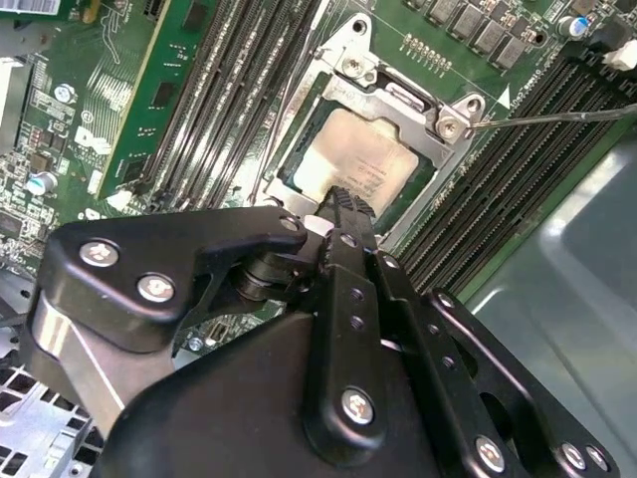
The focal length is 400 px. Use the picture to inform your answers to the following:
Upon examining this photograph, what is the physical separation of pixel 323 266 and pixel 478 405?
0.048 m

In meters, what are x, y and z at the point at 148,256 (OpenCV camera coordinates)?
(-0.032, 0.004, 0.074)

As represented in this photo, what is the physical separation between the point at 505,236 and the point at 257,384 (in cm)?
16.0

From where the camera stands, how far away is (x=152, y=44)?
0.408 feet

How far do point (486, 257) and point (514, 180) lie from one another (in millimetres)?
39

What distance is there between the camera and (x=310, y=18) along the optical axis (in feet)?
0.487

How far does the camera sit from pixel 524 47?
0.146 meters

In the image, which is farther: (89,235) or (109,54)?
(109,54)

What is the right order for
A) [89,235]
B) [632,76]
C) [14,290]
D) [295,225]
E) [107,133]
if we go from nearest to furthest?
[89,235], [295,225], [632,76], [107,133], [14,290]

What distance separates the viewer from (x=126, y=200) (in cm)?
16.7

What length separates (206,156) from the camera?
0.568 ft

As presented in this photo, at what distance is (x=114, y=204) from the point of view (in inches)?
6.47

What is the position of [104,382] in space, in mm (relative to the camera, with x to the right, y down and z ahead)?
(-33, 23, 61)

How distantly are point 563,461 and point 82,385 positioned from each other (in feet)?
0.298

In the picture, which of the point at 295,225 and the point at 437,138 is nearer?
the point at 295,225

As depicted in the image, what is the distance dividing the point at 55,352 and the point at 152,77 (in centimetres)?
10.0

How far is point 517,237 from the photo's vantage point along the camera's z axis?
0.188m

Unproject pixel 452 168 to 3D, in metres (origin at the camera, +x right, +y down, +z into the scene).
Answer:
(0.059, -0.030, 0.172)

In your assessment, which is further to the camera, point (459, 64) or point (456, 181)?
point (456, 181)

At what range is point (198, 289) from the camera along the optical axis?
0.092m

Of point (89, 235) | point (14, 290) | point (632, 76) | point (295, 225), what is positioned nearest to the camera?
point (89, 235)

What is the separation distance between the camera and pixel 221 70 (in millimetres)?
156
